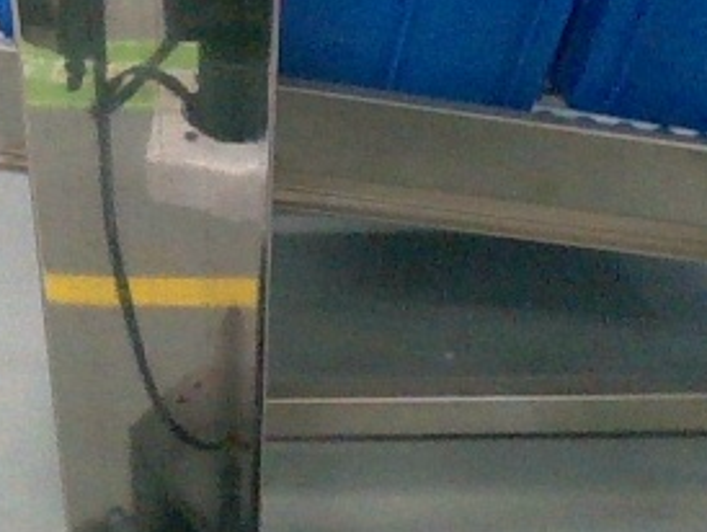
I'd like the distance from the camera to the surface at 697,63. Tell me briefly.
90.2 cm, roughly.
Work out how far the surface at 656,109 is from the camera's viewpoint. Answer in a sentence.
I'd say 92.1 cm.
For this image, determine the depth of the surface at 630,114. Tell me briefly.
Roughly 92.0 cm.
